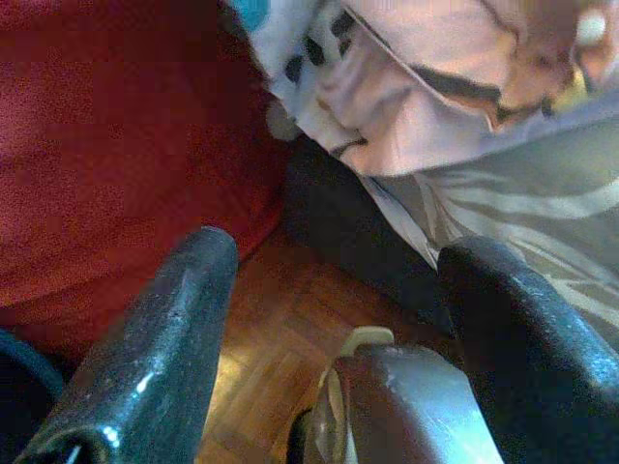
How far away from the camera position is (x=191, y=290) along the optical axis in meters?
0.070

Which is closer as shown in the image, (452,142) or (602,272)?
(452,142)

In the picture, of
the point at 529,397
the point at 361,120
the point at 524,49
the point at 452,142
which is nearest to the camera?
the point at 529,397

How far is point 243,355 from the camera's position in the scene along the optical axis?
21.86 inches

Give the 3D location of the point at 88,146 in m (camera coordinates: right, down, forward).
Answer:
(-0.164, -0.063, 0.292)

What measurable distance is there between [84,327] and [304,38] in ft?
1.214

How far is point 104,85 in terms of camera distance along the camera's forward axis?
0.267 m

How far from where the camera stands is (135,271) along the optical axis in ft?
1.366

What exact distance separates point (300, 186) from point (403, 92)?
9.11 inches

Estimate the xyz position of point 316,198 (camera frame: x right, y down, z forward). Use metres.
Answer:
(0.010, -0.035, 0.427)

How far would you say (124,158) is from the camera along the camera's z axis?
0.329m

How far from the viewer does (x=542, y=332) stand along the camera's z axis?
0.211ft

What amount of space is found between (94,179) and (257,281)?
315 millimetres

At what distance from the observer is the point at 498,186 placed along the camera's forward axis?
263 mm

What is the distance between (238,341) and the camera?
1.841 ft

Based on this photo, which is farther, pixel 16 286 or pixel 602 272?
pixel 16 286

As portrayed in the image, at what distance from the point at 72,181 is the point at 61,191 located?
1.1 centimetres

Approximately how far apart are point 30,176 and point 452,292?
286mm

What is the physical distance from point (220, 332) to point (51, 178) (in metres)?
0.264

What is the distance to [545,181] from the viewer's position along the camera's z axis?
243mm

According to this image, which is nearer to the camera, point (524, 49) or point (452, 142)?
point (524, 49)

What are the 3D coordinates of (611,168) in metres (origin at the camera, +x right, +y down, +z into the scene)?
(0.177, -0.036, 0.223)

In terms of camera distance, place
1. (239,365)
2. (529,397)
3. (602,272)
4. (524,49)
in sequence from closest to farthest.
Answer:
(529,397) → (524,49) → (602,272) → (239,365)
